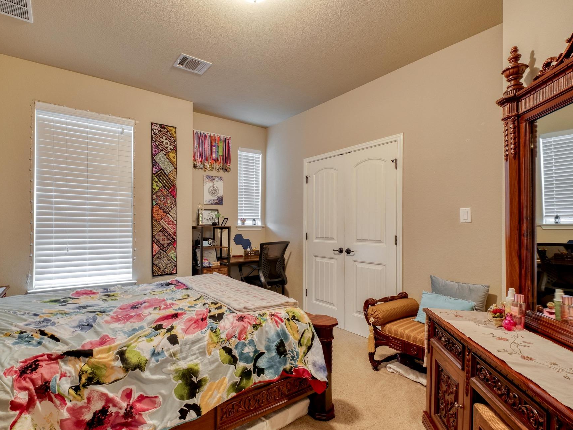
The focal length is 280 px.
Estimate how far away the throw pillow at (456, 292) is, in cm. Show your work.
Opposite edges: (431, 288), (487, 298)
Real span ≈ 45.3 cm
Span in pixels = √((487 - 431)² + (298 - 288)²) = 57 px
Depth = focal length · real span / span in pixels = 280 · 45.3 / 57 = 222.5 cm
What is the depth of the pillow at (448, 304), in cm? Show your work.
Opposite edges: (421, 299), (474, 309)
Real span ≈ 43.7 cm
Span in pixels = √((474 - 421)² + (309 - 299)²) = 54 px
Depth = focal length · real span / span in pixels = 280 · 43.7 / 54 = 226.6 cm
